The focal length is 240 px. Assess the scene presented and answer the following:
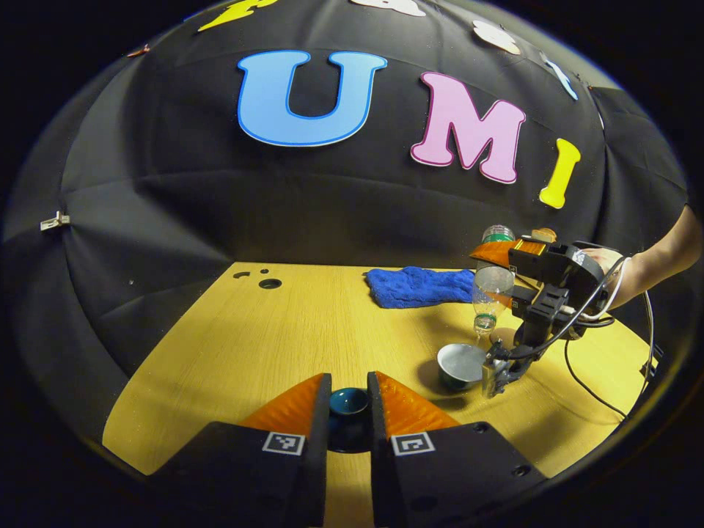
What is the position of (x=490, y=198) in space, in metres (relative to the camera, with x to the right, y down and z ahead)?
(0.401, -0.218, 0.580)

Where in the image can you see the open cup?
(460, 364)

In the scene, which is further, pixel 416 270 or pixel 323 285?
pixel 416 270

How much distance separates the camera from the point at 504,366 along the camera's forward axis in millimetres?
180

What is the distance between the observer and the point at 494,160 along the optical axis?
19.92 inches

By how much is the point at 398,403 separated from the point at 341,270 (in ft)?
1.893

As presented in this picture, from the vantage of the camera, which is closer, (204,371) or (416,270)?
(204,371)

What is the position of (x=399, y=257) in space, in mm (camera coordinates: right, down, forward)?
(136, -21, 676)

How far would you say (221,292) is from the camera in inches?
18.88

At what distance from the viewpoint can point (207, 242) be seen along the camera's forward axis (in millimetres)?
557

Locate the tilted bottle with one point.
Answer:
(489,293)

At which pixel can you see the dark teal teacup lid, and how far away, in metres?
[349,403], 0.113 metres

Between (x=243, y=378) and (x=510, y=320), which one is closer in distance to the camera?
(x=243, y=378)

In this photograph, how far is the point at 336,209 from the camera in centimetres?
56.1

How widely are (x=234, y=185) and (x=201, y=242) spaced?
8.22 inches

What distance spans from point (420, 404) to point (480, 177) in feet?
2.126

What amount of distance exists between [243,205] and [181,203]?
0.175 metres

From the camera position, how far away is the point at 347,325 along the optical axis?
0.411 meters

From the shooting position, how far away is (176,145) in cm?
37.0

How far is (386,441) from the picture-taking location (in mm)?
64
